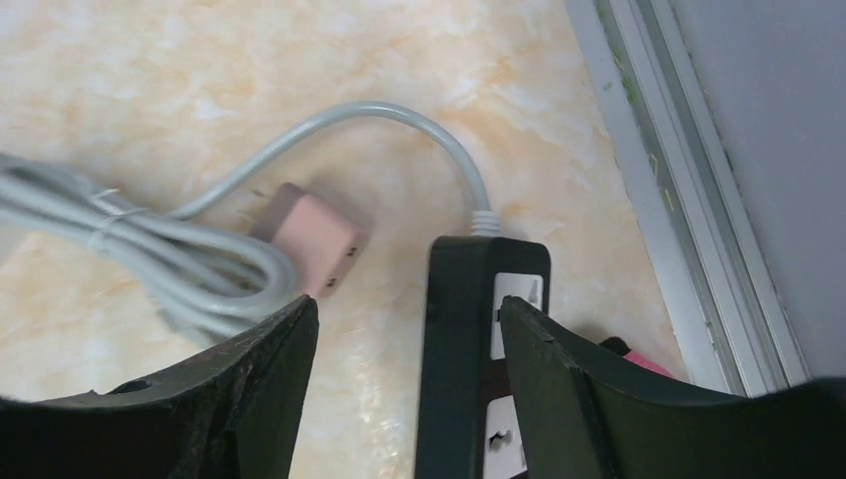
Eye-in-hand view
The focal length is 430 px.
If a box is put right beside the black power strip on its left-hand side in the picture, is it horizontally closer to the plug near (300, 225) than the black power strip is?
Options: yes | no
Answer: yes
Pushing the black power strip in a straight line until it touches the plug: which way does the black power strip travel in the camera's view, left or right?
Options: right | left
Answer: left
